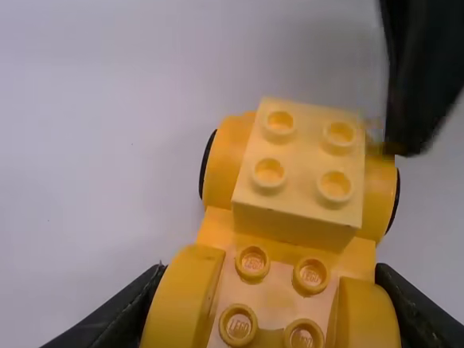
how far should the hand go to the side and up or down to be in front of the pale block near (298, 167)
9 mm to the right / 40 mm up
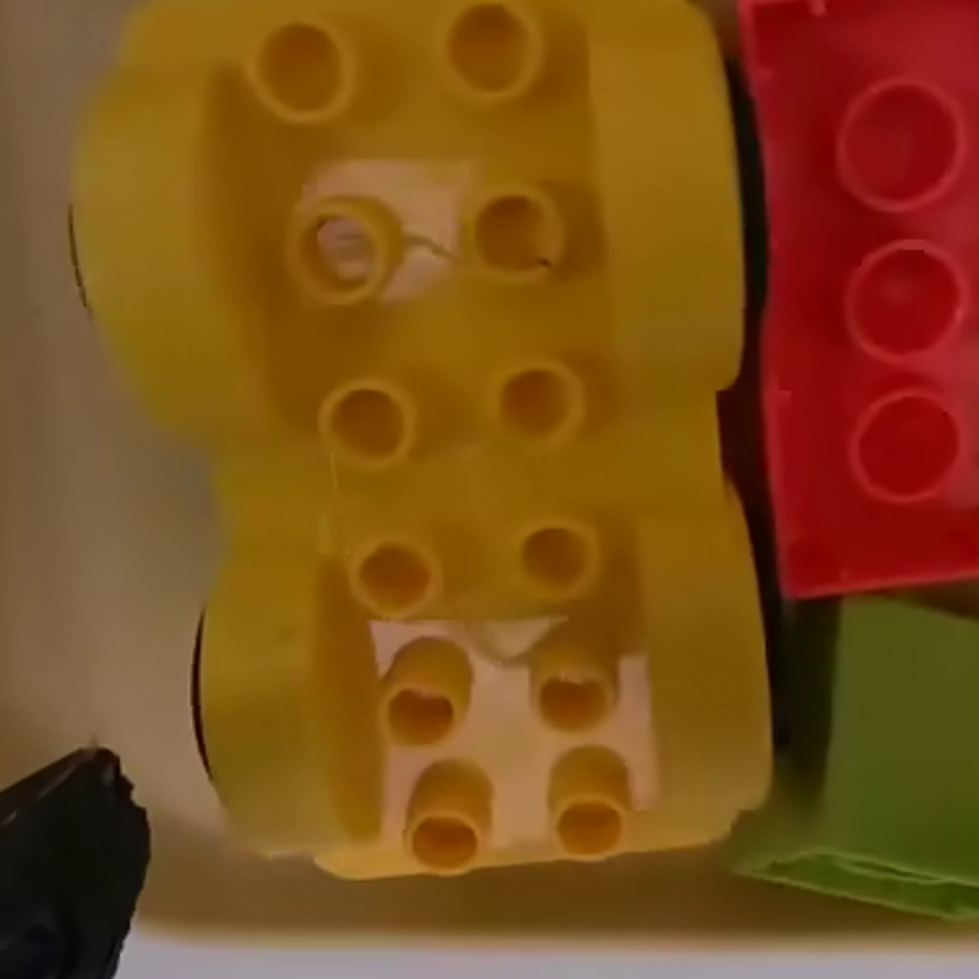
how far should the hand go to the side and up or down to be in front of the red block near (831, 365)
22 mm to the right / 32 mm up
